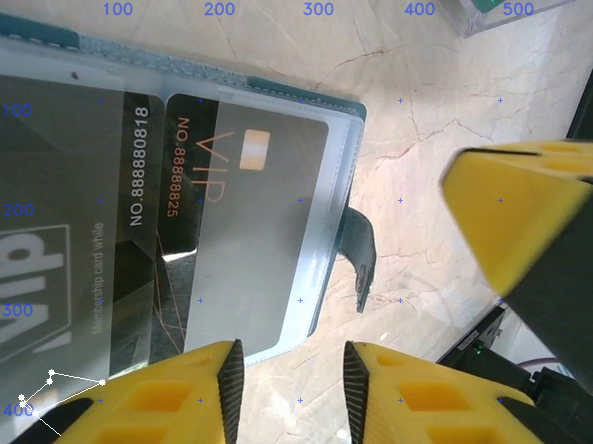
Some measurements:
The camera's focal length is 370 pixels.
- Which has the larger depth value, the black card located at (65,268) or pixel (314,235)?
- I think pixel (314,235).
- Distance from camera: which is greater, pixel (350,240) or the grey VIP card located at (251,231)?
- The more distant is pixel (350,240).
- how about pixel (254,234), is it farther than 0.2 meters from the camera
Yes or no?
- no
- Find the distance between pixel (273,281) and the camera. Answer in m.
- Pixel (273,281) sits about 0.128 meters away.
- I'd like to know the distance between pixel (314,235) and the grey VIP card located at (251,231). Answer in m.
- I'd say 0.031 meters.
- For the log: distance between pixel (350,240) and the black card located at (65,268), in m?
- I get 0.098 meters.
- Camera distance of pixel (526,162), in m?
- Somewhere near 0.094 meters.
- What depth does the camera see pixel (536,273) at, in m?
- It's about 0.088 meters away.
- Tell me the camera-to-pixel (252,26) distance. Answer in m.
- Estimated at 0.099 meters.
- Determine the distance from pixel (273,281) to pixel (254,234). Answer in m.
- It's about 0.023 meters.
